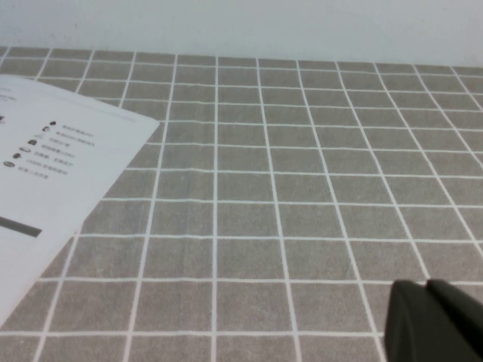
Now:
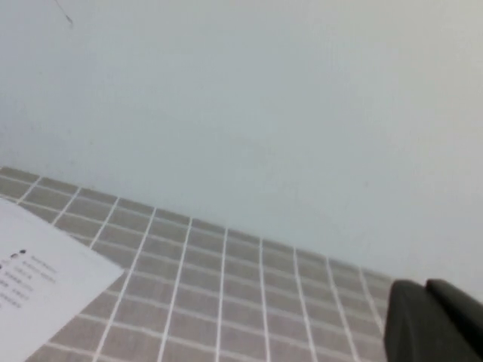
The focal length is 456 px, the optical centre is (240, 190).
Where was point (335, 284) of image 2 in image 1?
[387, 87]
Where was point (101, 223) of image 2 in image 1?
[124, 82]
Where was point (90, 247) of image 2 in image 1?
[119, 107]
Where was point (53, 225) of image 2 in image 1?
[76, 93]
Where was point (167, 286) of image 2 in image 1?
[207, 127]
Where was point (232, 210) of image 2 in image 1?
[257, 35]
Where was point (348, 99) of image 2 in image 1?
out of view
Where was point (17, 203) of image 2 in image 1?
[35, 79]
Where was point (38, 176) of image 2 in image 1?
[48, 49]
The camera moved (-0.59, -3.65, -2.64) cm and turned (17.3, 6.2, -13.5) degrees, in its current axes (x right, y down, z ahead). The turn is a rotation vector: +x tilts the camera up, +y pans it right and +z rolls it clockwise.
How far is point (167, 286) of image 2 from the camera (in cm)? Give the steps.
Same point in image 1: (207, 127)
Lens distortion: small
Corrected for the turn = (207, 127) rotated by (-17.3, -6.2, 13.5) degrees = (156, 253)
Disparity in y = 253 - 286 = -33 px
Pixels from centre = 253 - 190 = 63 px
Depth = (focal length · move down - pixels from centre · move ahead) / disparity = (456 · (-3.65) - 63 · (-2.64)) / (-33) = (-1664.4 - (-166.32)) / (-33) = -1498.08 / (-33) = 45.4 cm
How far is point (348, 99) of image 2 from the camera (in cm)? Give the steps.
Same point in image 1: out of view, so can't triangulate
Depth by eye ≈ 53.2 cm
